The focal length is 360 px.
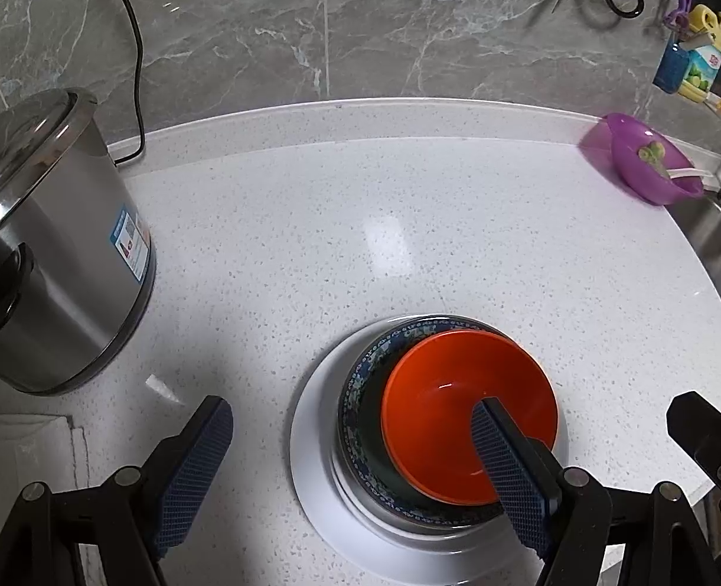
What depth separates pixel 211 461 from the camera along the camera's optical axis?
0.09 meters

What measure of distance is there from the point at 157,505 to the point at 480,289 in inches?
13.70

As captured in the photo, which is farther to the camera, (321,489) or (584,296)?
(584,296)

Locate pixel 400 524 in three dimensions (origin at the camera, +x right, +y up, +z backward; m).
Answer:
(0.027, -0.150, -0.199)

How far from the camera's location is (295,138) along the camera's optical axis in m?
0.48

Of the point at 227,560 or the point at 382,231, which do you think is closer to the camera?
the point at 227,560

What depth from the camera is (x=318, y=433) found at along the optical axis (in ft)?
0.86

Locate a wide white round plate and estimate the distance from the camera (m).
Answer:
(317,472), 0.247 m

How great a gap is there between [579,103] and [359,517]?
68.6cm

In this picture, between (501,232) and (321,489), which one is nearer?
(321,489)

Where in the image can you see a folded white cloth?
[23, 449]

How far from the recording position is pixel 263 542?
0.726 ft

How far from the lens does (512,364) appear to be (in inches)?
8.84

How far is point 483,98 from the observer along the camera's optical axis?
473mm

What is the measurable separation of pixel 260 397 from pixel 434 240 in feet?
0.81

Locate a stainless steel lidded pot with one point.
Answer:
(16,246)

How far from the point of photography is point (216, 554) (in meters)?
0.21

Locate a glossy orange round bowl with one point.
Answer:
(472, 426)

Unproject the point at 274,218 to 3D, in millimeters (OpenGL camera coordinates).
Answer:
(-99, 87, -406)

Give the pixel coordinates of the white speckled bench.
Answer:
(392,221)

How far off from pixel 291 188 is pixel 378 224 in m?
0.12

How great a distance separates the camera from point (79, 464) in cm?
23.3
